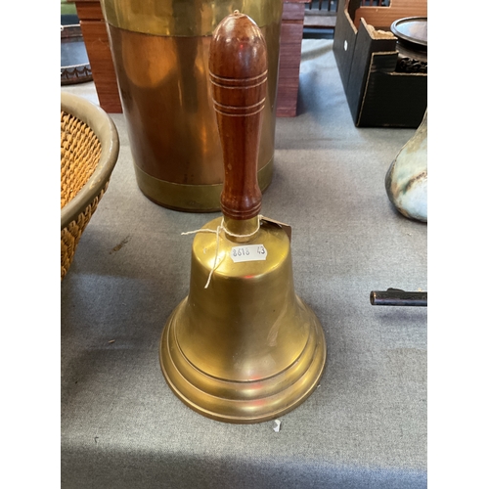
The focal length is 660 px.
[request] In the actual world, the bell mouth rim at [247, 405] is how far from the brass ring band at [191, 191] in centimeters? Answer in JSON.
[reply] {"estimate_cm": 26.1}
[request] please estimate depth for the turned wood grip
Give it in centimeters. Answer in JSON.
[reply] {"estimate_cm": 38.7}
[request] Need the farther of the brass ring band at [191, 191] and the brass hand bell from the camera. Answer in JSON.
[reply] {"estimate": "brass ring band"}
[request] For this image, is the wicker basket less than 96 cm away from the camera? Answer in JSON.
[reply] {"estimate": true}
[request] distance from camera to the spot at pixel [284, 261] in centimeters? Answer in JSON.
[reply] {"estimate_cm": 46.0}
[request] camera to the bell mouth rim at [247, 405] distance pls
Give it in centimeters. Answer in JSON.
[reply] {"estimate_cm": 49.1}
